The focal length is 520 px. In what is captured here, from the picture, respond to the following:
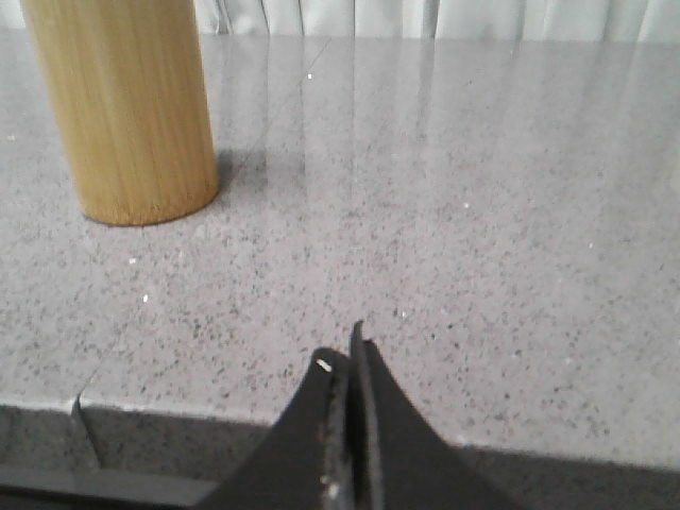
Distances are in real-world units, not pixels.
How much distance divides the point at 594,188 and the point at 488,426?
20.8 cm

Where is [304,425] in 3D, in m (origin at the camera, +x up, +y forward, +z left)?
(-0.028, 0.081, 0.005)

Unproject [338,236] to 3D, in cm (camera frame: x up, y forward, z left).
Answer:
(0.3, 28.1, -0.1)

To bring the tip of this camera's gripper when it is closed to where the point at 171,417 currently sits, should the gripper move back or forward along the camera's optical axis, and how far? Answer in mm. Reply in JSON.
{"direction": "forward", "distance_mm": 68}

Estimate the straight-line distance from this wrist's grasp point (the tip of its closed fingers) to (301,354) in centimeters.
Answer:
9.2

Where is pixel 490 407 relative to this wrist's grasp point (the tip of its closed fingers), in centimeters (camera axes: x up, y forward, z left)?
(-2.6, 6.7, -5.1)

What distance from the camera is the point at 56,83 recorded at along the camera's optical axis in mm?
255

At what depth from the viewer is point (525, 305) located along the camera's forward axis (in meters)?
0.230

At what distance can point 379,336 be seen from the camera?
0.214 meters

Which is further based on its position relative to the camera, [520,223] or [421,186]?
[421,186]

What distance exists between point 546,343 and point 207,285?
0.492 feet

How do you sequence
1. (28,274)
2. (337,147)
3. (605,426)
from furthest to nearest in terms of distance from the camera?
(337,147) > (28,274) > (605,426)

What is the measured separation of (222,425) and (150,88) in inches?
6.53

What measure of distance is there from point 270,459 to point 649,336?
19.6 centimetres

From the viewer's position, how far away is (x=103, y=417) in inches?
7.45

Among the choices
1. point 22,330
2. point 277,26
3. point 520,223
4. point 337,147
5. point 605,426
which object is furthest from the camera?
point 277,26

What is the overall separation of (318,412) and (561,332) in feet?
0.534

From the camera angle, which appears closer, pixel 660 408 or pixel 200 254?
pixel 660 408

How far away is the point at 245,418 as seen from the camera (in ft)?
0.595

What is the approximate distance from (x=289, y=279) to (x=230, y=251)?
4.1cm

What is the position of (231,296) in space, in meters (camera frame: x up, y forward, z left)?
(-0.025, 0.237, 0.048)

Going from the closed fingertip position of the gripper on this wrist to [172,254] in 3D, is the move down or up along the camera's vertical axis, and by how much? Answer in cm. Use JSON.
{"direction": "up", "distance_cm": 2.6}

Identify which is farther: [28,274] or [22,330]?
[28,274]

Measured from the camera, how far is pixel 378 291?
24.0 centimetres

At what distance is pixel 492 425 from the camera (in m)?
0.178

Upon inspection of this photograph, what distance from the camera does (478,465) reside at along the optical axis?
0.174 meters

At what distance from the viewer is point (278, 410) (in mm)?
184
